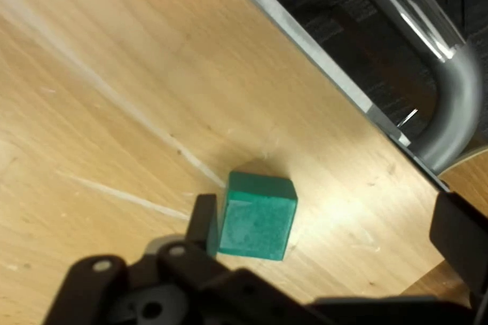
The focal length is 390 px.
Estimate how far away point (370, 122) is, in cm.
18.8
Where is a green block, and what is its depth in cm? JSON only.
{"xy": [260, 203], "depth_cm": 17.5}
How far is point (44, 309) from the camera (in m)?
0.22
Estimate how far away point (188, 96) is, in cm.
17.7
